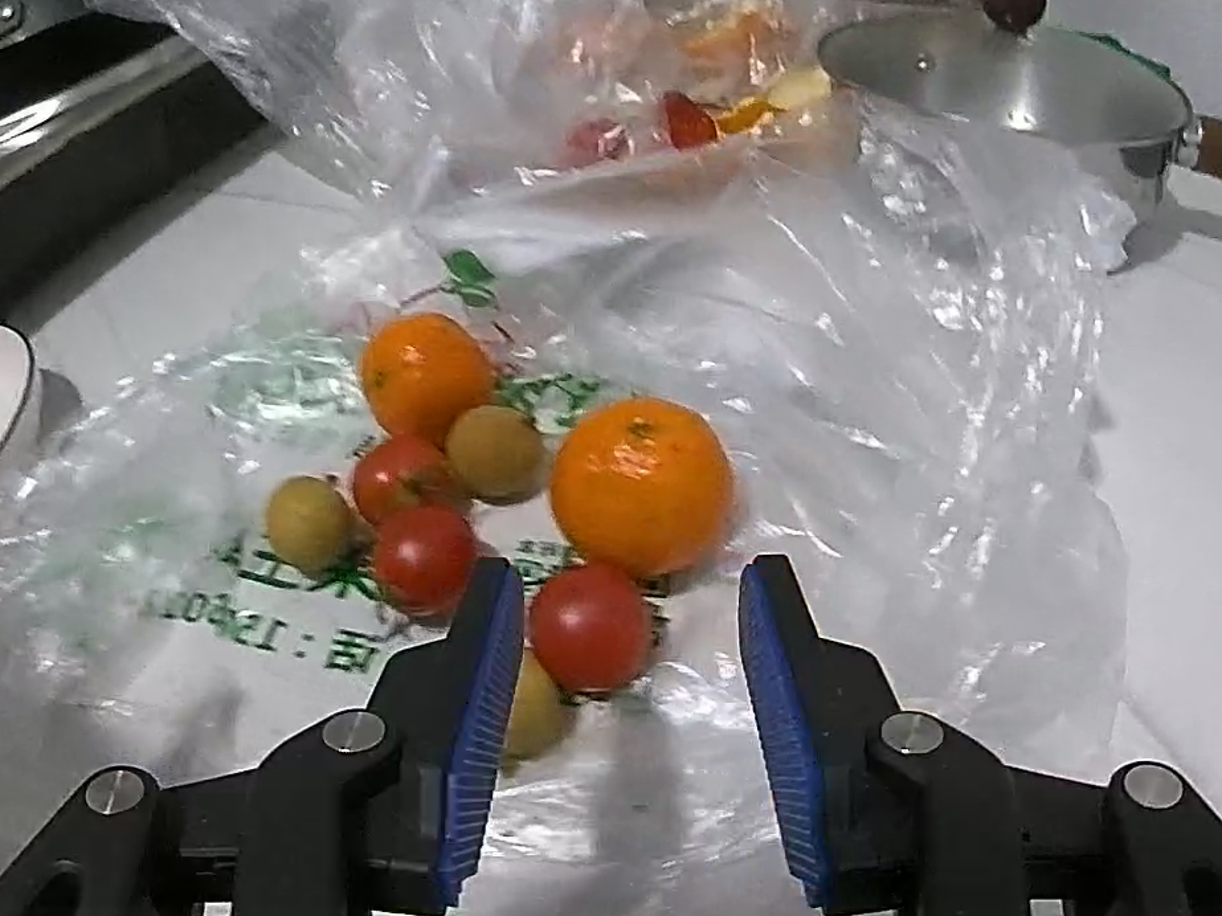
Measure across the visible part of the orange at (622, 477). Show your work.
Physical size ≈ 4.4 cm
Edge pixels: (557, 452), (729, 519)
Size in pixels = sqrt((729 - 557)^2 + (519 - 452)^2) = 185 px
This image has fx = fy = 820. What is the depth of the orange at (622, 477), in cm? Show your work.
Depth = focal length * physical size / size in pixels = 820 * 4.4 / 185 = 19.5 cm
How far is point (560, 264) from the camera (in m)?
0.250
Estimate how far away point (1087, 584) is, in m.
0.131
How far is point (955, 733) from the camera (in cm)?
7.7
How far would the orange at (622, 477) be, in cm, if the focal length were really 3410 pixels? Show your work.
Depth = focal length * physical size / size in pixels = 3410 * 4.4 / 185 = 81.1 cm
